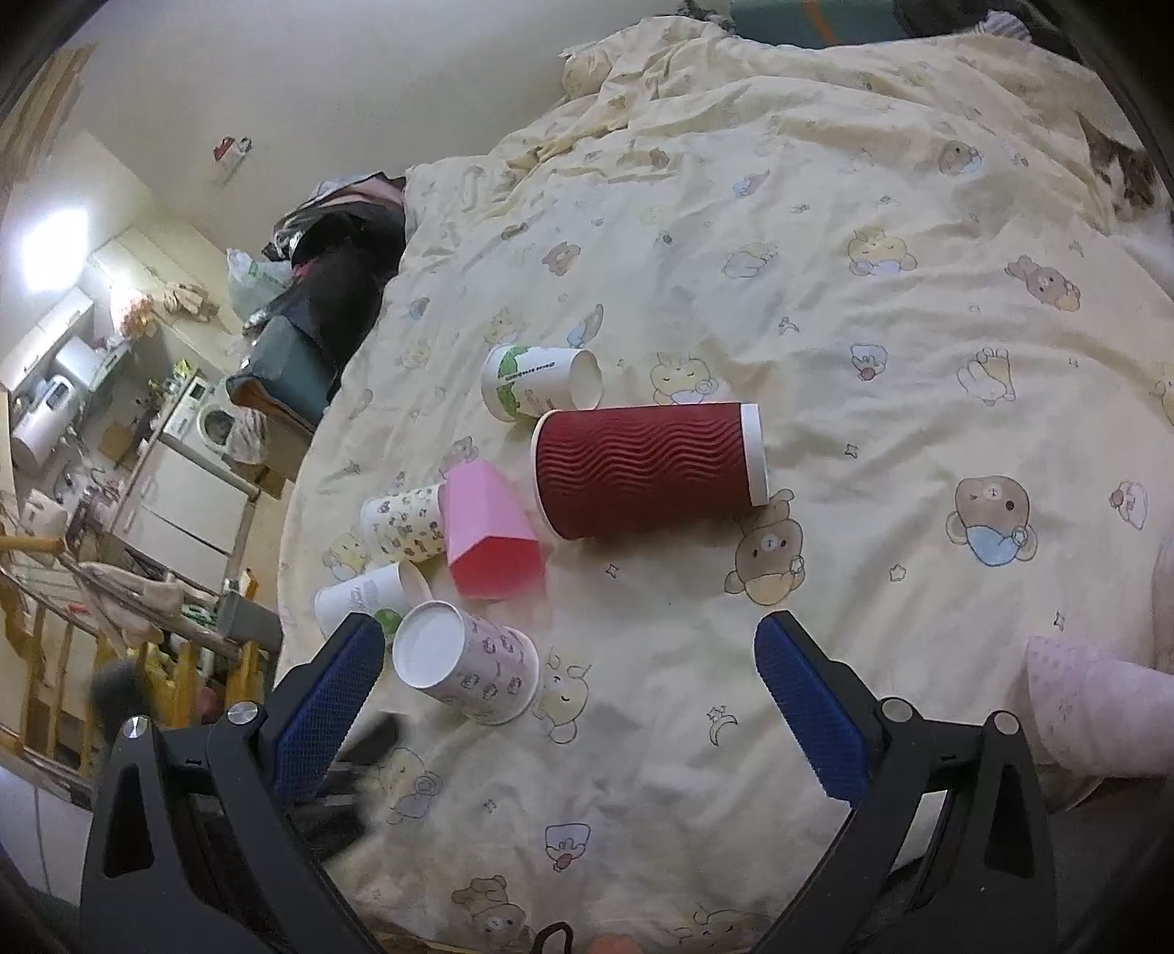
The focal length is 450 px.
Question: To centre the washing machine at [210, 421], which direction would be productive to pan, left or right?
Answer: left

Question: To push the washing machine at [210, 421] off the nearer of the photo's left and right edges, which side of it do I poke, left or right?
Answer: right

